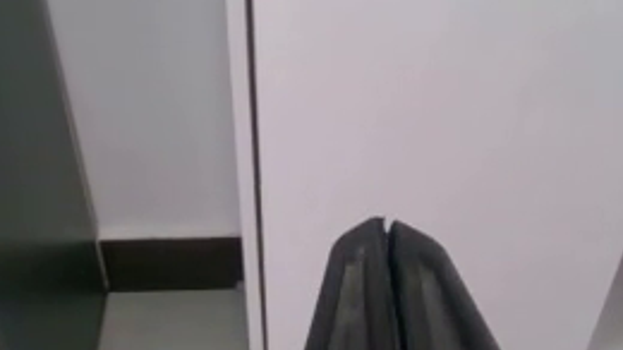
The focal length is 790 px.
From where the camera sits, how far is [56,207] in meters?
0.620

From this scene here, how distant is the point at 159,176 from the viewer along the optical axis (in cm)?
71.5

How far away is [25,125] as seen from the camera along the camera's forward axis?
0.551 meters

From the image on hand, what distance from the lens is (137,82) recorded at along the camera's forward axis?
26.05 inches

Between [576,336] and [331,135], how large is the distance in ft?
0.761

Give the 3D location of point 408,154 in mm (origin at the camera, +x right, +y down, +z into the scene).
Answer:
(48, -9, 414)

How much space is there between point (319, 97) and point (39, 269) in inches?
11.31

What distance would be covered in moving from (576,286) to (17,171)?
1.207 ft

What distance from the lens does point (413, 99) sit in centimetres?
39.5

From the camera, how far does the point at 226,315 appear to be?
2.454 ft

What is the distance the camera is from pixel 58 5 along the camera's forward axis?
62.2 cm

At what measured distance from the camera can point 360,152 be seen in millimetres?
411

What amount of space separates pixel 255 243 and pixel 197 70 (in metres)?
0.254

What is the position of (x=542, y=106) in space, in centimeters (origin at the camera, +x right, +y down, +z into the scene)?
(11.4, -3.3, 40.2)

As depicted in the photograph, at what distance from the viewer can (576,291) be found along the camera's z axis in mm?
485

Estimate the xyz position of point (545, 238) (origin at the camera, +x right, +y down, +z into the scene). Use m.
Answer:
(0.133, 0.037, 0.456)

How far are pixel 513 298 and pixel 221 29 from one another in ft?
1.013
